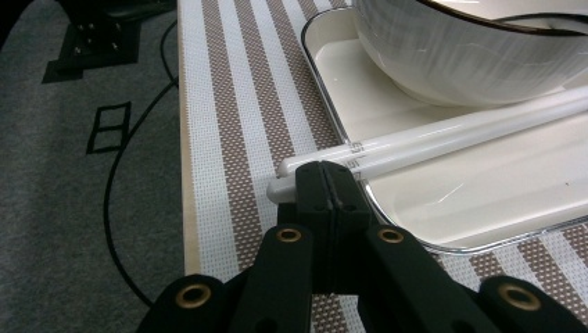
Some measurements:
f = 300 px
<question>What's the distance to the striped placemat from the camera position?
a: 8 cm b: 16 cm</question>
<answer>b: 16 cm</answer>
